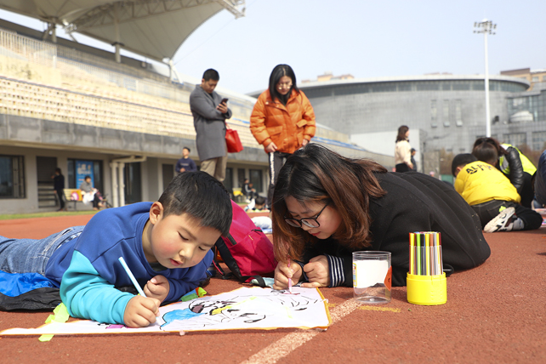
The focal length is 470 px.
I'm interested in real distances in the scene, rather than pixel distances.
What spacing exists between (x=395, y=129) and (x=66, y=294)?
67890 millimetres

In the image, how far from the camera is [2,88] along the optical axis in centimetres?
1432

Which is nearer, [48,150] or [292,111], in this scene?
[292,111]

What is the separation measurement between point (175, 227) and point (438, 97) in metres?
74.2

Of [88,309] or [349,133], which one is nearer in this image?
[88,309]

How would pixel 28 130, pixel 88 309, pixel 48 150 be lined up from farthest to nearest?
pixel 48 150
pixel 28 130
pixel 88 309

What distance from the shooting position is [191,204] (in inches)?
78.9

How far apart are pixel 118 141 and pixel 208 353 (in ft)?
55.8

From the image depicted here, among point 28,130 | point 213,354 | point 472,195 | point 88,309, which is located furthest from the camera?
point 28,130

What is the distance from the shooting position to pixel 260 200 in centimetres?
1441

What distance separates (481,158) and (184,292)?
5064 mm

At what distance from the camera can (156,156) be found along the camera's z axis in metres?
20.5

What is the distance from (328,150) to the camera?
2431 millimetres

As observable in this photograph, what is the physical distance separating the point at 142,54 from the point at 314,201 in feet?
126

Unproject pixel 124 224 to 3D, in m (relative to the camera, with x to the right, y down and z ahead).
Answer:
(-0.70, 0.20, 2.19)

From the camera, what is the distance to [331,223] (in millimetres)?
2369

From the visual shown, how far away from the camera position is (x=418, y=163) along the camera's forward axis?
49660 mm

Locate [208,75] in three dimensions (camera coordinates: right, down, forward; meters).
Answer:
(-0.92, -1.53, 6.74)

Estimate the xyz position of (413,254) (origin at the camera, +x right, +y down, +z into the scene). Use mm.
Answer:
(681, 353, 2267)

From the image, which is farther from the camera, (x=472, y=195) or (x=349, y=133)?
(x=349, y=133)

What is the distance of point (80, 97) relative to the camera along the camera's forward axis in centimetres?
1699

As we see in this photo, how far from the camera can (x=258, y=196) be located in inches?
569

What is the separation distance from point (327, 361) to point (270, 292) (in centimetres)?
106
